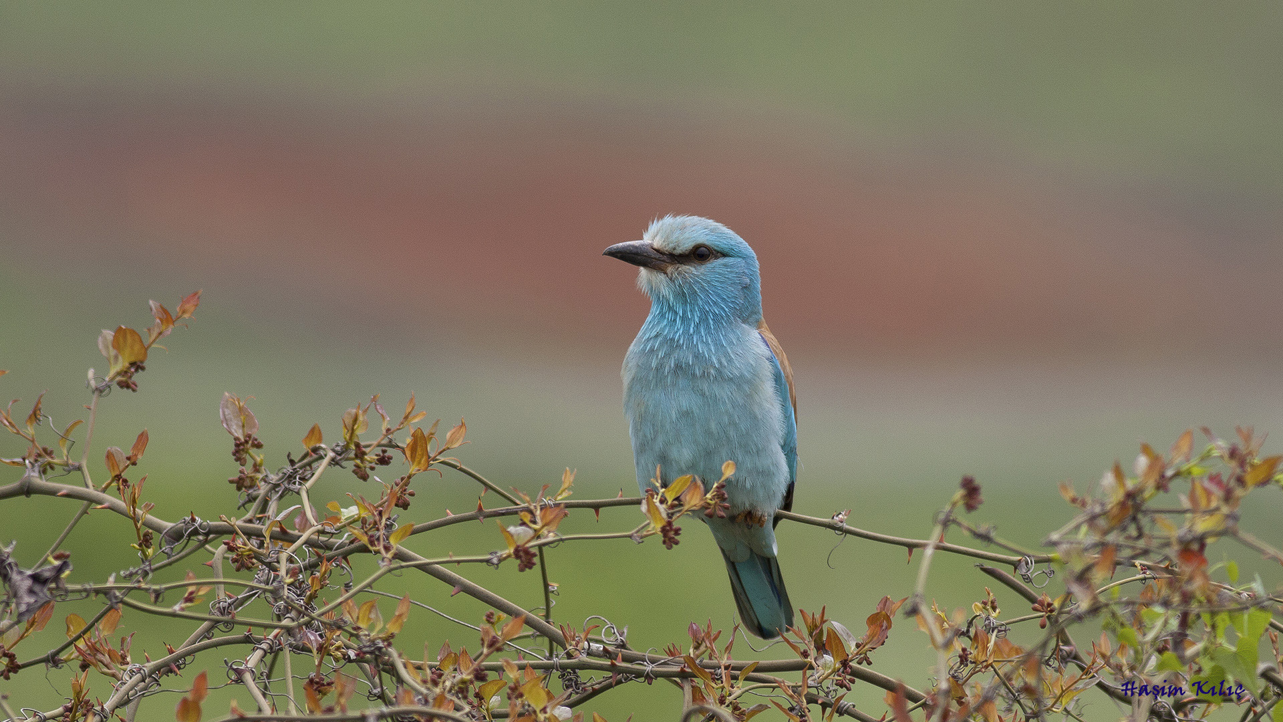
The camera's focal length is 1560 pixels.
Question: Jaw opening for the european roller at pixel (712,397), in cm? Leave out the unit.
Answer: 10.4

Question: Camera-to-european roller at pixel (712,397) range, in cm? Leave out the unit.
Answer: 94.9

